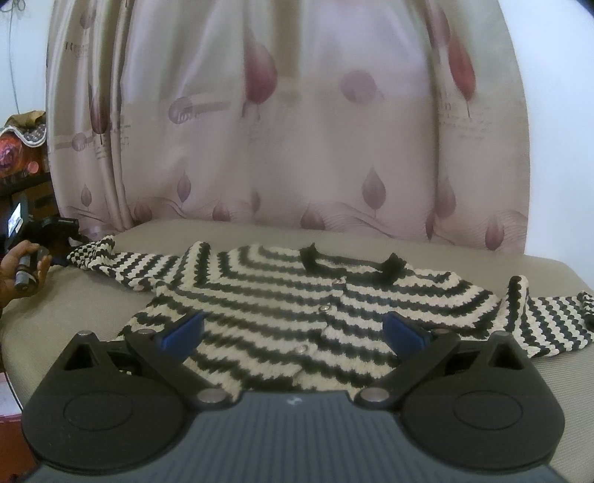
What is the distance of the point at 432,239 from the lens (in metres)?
0.573

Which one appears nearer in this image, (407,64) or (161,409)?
(161,409)

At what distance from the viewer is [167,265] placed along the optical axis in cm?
46.8

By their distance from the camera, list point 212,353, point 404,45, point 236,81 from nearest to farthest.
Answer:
point 212,353, point 404,45, point 236,81

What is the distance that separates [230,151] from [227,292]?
40.8 centimetres

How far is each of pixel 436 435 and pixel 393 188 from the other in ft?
1.923

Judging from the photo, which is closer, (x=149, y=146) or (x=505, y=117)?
(x=505, y=117)

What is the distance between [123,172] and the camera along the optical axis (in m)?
0.685

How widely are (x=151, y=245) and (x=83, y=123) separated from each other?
0.671 metres

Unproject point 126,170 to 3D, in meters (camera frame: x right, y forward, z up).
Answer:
(-0.503, 0.683, 0.238)

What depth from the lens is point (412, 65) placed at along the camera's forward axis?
1.448 ft

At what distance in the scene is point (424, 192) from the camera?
545 mm

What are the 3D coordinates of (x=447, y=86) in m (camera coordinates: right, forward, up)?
(0.281, 0.389, 0.304)

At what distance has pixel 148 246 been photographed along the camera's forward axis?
0.574 meters

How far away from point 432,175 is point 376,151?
5.21 inches

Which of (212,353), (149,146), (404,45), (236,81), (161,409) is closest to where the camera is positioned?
(161,409)

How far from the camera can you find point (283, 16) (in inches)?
17.21

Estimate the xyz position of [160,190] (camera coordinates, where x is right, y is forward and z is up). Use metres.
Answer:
(-0.406, 0.741, 0.181)

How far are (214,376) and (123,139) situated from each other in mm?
719

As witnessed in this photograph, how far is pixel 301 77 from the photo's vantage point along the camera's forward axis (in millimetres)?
497

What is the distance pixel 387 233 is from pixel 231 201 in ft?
1.323

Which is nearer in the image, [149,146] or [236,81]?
[236,81]

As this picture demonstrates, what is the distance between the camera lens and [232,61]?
553 mm
